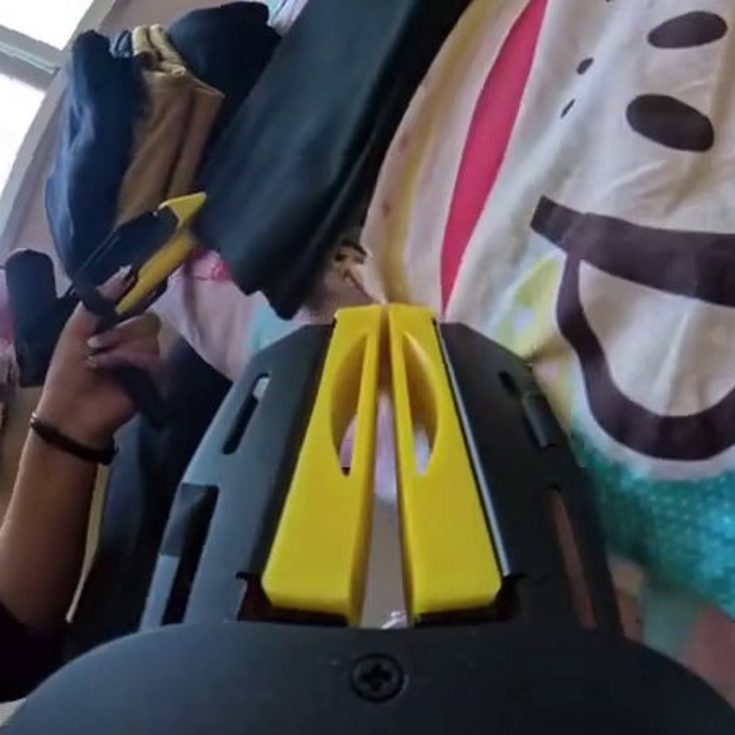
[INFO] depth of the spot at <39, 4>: 100.0 cm.
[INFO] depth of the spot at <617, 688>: 4.3 cm.
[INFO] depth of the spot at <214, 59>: 46.4 cm.
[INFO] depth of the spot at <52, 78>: 109.2 cm.
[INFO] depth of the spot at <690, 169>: 10.6 cm.
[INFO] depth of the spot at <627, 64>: 12.5 cm.
